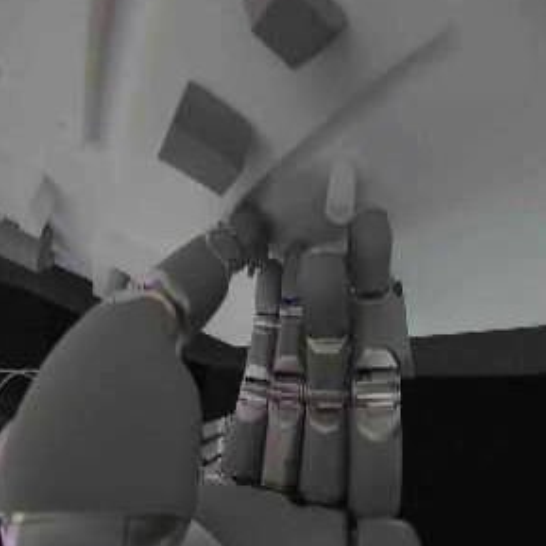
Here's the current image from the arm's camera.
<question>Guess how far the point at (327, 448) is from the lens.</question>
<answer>2.8 inches</answer>
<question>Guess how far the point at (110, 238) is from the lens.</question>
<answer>6.0 inches</answer>
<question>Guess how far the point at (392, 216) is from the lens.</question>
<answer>4.0 inches</answer>
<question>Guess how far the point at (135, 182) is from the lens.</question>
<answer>4.1 inches</answer>
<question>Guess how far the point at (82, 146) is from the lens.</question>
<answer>3.5 inches</answer>
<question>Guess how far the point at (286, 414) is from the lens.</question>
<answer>3.3 inches</answer>
